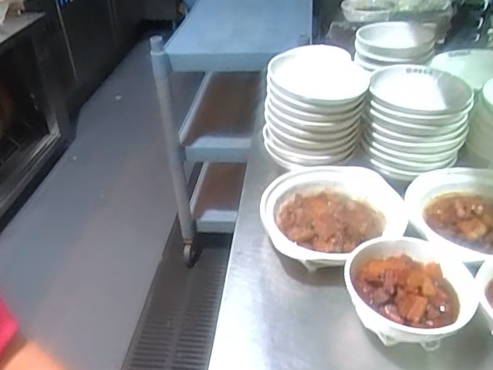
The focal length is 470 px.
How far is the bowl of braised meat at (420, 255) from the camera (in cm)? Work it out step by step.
Opposite edges: (347, 291), (477, 291)
Physical span ≈ 19.4 cm
Span in the image = 477 − 347 = 130 px
Depth = focal length × physical span / span in the image = 470 × 19.4 / 130 = 70.1 cm
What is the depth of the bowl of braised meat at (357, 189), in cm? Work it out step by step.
Opposite edges: (259, 216), (407, 216)
Physical span ≈ 27.5 cm
Span in the image = 407 − 259 = 148 px
Depth = focal length × physical span / span in the image = 470 × 27.5 / 148 = 87.3 cm
